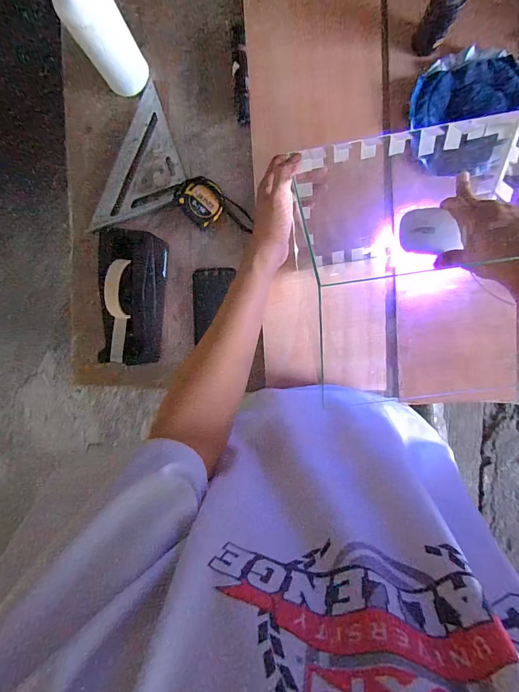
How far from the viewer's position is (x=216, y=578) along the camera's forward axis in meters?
0.209

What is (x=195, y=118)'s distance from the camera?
547 millimetres

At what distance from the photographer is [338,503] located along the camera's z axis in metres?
0.278

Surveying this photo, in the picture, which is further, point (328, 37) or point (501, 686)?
point (328, 37)

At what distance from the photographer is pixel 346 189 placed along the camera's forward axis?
1.716 feet

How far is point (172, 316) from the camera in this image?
1.935 ft

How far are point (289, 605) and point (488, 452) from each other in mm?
1465

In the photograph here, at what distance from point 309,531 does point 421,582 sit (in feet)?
0.247

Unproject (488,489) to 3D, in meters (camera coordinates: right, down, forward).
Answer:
(0.892, 0.558, 1.370)

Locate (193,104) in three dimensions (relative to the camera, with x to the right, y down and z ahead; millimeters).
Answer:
(-103, -379, 542)

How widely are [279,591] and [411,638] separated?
0.072m

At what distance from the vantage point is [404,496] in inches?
10.85

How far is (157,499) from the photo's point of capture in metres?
0.257

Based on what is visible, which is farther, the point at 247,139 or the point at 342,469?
the point at 247,139

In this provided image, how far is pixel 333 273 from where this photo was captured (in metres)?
0.554

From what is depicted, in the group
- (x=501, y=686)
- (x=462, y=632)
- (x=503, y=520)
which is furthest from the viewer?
(x=503, y=520)

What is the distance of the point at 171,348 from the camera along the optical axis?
1.952ft

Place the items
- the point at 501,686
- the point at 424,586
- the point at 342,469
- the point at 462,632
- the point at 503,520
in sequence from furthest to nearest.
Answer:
the point at 503,520
the point at 342,469
the point at 424,586
the point at 462,632
the point at 501,686

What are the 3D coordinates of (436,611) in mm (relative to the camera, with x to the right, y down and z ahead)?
(100, 150, 200)

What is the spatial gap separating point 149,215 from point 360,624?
0.570m

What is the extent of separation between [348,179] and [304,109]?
4.92 inches

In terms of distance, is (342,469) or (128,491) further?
(342,469)

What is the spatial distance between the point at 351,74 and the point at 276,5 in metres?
0.152
